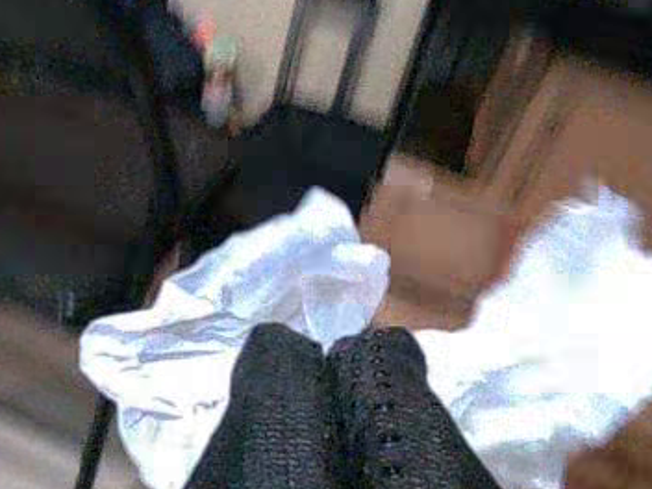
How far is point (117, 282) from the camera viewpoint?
26.65 inches

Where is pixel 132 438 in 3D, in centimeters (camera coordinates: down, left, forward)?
(3.3, 3.3, 12.4)

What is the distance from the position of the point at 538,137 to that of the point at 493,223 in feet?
0.326

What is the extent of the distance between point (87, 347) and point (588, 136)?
0.714 m

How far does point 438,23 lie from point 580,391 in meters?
0.665

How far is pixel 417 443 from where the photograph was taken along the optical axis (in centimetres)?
6.8

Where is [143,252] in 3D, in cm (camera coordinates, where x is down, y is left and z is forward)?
(0.8, 16.6, 67.2)

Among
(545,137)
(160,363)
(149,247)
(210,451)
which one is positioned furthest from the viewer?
(545,137)

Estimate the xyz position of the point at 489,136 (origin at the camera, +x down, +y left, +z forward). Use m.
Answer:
(-0.110, -0.167, 0.794)

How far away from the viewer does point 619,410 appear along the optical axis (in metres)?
0.119

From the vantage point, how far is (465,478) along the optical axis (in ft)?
0.214

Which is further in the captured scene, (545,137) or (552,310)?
(545,137)

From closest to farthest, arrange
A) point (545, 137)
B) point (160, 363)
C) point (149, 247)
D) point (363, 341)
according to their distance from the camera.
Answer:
point (363, 341) < point (160, 363) < point (149, 247) < point (545, 137)

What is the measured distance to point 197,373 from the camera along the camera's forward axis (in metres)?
0.125

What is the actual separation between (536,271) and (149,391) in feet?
0.242

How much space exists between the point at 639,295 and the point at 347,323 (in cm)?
5.1

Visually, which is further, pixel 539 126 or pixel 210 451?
pixel 539 126

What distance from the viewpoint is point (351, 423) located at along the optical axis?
7.3 cm

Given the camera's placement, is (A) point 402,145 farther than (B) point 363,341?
Yes

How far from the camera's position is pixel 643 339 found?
0.125 metres

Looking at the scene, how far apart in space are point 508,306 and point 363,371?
6.0 cm

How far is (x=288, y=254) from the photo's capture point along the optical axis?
13.6cm

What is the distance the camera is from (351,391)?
0.256ft
